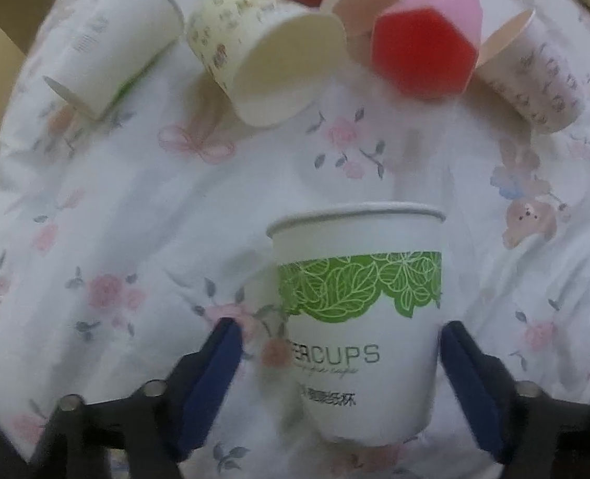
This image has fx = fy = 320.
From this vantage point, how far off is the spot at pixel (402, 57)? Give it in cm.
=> 15.9 centimeters.
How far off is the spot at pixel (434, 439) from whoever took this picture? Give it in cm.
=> 12.4 centimeters.
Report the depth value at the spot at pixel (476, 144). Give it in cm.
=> 17.1 centimeters.
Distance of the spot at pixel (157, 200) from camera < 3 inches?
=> No.
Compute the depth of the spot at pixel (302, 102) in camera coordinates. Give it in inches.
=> 6.9 inches.
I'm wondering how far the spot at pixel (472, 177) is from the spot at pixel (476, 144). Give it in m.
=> 0.025 meters.
